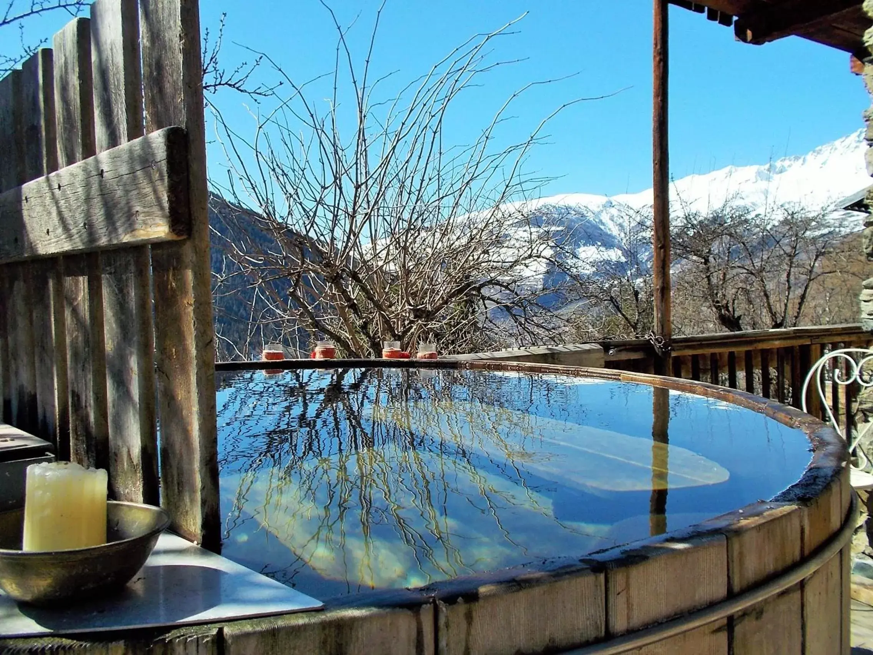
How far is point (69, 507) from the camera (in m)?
0.777
